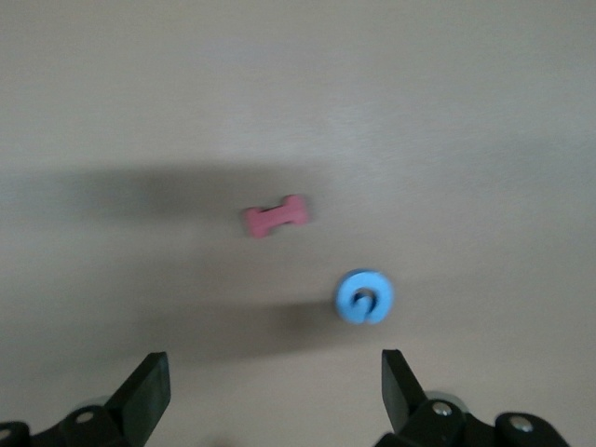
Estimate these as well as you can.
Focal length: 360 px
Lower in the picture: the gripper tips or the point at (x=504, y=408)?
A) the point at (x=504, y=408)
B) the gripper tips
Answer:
A) the point at (x=504, y=408)
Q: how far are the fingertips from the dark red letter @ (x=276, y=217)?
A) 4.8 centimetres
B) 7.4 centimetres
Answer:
B) 7.4 centimetres
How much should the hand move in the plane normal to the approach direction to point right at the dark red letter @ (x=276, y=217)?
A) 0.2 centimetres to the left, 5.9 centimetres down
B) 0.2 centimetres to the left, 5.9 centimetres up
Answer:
B) 0.2 centimetres to the left, 5.9 centimetres up
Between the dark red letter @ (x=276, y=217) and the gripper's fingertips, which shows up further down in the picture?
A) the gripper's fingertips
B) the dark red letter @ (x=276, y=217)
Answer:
A) the gripper's fingertips
